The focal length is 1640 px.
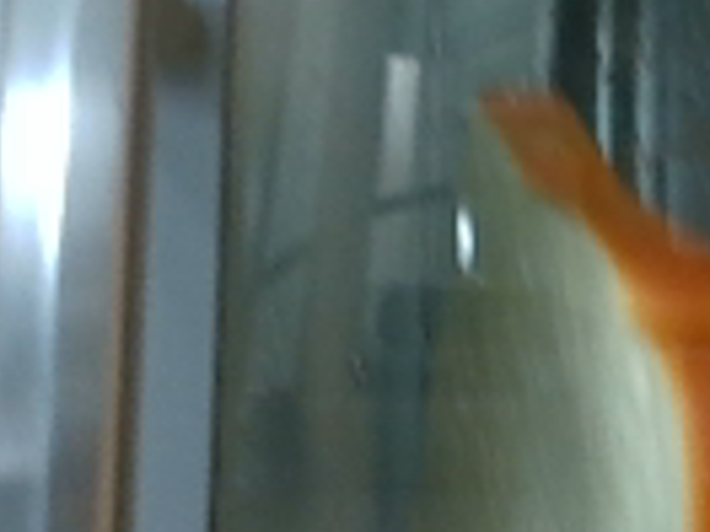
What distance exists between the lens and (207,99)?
22.7cm

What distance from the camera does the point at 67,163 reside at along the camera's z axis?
0.180 m

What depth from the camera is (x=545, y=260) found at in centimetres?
28.5

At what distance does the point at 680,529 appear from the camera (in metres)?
0.233

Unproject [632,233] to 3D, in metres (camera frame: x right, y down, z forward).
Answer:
(0.046, -0.005, 0.271)

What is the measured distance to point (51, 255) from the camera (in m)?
0.179

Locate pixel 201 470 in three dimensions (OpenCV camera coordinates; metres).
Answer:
(-0.020, 0.027, 0.227)

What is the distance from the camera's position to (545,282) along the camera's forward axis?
28.4cm

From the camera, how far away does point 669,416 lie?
237mm

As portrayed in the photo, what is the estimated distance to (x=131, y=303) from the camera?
0.182m

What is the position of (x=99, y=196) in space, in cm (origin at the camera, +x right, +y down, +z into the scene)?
(-2.7, -0.8, 18.0)

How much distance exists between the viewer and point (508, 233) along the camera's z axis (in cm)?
30.5

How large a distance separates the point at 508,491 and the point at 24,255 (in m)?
0.141

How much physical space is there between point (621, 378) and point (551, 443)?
0.031m

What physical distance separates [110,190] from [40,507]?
0.110 feet
